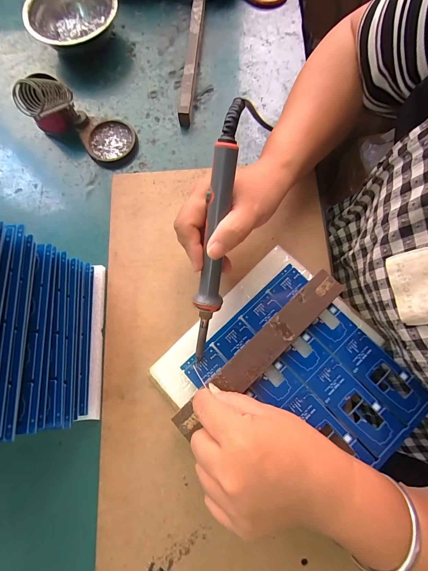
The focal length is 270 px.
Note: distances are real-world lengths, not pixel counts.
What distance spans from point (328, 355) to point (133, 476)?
0.765 feet

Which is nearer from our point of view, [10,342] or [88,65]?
[10,342]

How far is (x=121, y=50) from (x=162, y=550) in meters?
0.625

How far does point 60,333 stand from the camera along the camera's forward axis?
10.31 inches

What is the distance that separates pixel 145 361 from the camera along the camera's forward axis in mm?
305

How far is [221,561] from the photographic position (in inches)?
10.26

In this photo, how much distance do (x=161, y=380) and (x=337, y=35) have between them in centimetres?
39.4

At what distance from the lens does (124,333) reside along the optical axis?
1.031 ft

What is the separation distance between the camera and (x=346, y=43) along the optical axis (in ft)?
0.871

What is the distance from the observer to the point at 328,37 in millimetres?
279

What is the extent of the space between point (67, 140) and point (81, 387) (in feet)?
1.078

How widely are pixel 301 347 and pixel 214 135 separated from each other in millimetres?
295

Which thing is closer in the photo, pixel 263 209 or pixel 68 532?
pixel 263 209

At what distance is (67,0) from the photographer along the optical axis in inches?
15.68

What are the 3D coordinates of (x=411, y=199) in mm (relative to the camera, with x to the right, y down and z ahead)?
(152, -66, 211)

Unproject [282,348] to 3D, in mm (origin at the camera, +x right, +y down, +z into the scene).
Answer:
(67, 61, 267)

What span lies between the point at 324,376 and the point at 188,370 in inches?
5.38

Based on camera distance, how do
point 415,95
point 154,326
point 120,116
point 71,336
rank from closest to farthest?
point 415,95 → point 71,336 → point 154,326 → point 120,116

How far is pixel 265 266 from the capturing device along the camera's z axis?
0.312m

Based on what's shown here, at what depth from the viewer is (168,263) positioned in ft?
1.084

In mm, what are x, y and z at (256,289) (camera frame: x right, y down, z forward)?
(48, 5, 310)

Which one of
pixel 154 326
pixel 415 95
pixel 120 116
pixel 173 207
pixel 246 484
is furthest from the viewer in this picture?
pixel 120 116

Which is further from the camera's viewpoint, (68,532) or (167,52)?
(167,52)
